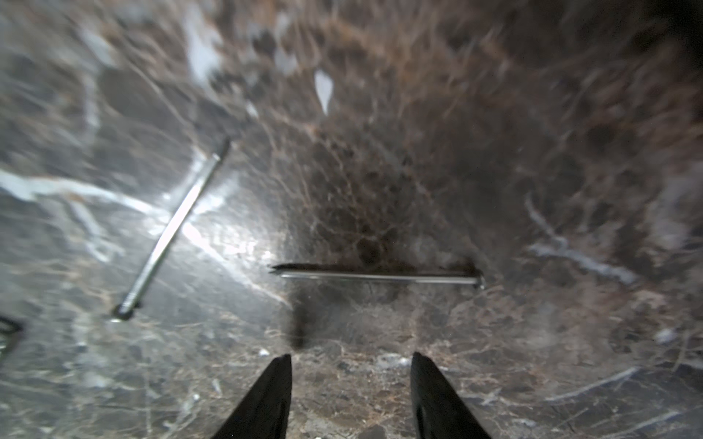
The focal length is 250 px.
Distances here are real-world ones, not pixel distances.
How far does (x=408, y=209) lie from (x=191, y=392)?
0.125 metres

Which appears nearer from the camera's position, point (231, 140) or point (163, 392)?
point (231, 140)

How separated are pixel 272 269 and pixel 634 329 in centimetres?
15.3

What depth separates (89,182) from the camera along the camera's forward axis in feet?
0.241

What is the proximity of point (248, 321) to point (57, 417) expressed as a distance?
0.117 m

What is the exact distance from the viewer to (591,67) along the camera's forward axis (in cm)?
6.5

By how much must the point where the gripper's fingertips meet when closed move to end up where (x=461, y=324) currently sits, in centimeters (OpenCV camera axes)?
(4.6, -1.3, 0.6)

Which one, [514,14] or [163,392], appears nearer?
[514,14]

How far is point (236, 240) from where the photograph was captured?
8.3 centimetres

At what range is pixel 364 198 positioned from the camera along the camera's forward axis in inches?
3.06

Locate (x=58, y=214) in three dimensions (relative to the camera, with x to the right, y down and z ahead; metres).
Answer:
(-0.091, -0.003, 0.077)

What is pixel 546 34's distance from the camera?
0.202 ft

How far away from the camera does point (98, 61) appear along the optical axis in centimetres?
6.1

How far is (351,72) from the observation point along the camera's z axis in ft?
0.209

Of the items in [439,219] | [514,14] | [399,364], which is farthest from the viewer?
[399,364]

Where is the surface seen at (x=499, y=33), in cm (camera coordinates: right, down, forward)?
(3.8, -4.5, 6.1)

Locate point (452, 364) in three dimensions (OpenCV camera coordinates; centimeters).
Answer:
(4.7, 5.9, 11.1)

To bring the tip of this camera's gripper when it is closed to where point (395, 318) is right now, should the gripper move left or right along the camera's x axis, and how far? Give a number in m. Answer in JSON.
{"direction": "right", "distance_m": 0.018}

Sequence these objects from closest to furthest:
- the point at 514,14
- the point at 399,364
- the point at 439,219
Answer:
the point at 514,14
the point at 439,219
the point at 399,364

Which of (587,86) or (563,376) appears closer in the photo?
(587,86)

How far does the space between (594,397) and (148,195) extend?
21.2 cm

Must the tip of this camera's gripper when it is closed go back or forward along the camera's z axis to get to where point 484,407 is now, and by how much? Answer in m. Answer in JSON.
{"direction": "forward", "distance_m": 0.030}

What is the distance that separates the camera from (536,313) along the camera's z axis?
0.326ft

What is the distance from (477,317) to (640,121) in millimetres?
76

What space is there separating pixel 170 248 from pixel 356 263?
0.208 ft

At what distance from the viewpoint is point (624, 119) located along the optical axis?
0.230ft

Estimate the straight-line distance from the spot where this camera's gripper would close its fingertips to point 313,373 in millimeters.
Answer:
25
